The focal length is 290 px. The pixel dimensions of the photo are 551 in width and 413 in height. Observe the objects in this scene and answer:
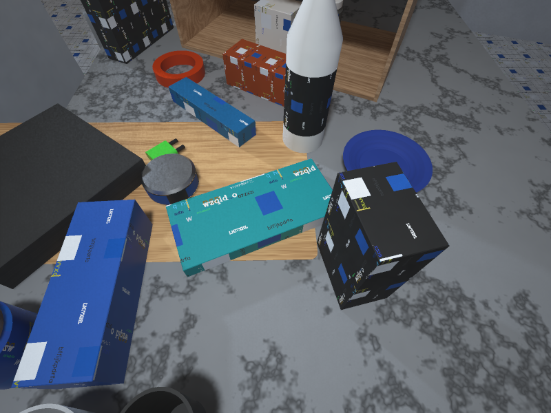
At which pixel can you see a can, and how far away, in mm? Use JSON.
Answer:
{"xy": [169, 178], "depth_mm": 447}

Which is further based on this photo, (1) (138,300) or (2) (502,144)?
(2) (502,144)

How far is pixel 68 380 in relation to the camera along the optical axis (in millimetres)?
270

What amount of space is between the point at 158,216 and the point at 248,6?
0.707m

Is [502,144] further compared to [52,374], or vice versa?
[502,144]

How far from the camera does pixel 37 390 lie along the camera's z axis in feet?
1.066

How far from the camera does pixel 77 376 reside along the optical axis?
27.2 centimetres

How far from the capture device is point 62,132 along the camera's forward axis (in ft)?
1.593

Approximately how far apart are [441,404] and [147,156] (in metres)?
0.556

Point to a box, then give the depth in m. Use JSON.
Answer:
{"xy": [248, 215], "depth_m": 0.423}

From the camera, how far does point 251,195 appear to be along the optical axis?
44.3cm

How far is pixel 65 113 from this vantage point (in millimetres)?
511

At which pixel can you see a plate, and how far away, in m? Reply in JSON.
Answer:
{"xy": [389, 151], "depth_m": 0.527}

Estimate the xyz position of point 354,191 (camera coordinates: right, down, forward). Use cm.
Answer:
(7.6, -1.4, 27.9)

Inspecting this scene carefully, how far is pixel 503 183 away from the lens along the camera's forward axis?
1.623 ft

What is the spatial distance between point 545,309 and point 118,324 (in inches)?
21.09

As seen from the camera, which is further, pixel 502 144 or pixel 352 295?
pixel 502 144

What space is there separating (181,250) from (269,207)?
13.8 centimetres

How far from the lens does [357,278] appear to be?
296 millimetres

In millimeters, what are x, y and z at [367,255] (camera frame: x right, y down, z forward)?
(83, 45, 262)
